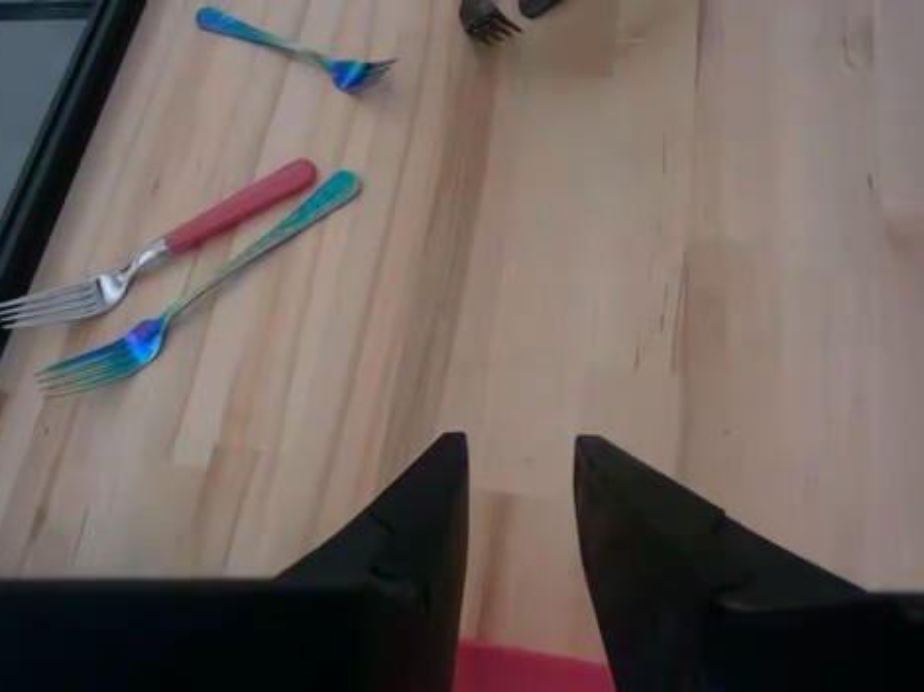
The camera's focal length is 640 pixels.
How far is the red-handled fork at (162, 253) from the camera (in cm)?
37.7
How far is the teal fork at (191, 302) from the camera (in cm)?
36.3
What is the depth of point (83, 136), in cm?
41.9
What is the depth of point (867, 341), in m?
0.292
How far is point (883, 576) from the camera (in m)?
0.259
